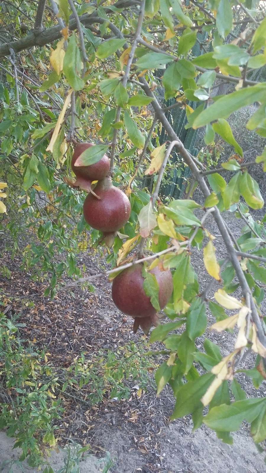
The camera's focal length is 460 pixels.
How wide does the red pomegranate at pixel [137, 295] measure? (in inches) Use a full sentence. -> The real width of the red pomegranate at pixel [137, 295] is roughly 3.2 inches.
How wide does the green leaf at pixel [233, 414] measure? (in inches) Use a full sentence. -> The real width of the green leaf at pixel [233, 414] is roughly 1.0 inches.
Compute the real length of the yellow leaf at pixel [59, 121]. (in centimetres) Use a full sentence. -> At its longest, the yellow leaf at pixel [59, 121] measures roughly 7.9 centimetres.
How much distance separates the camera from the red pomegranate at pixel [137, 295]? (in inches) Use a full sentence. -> From the lens, the red pomegranate at pixel [137, 295] is about 20.5 inches away.
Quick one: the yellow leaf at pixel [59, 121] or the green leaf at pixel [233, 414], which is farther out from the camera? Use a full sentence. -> Of the green leaf at pixel [233, 414] and the yellow leaf at pixel [59, 121], the camera is farther from the yellow leaf.
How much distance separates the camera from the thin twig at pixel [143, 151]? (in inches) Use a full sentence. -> The estimated depth of the thin twig at pixel [143, 151] from the camera is 23.6 inches.
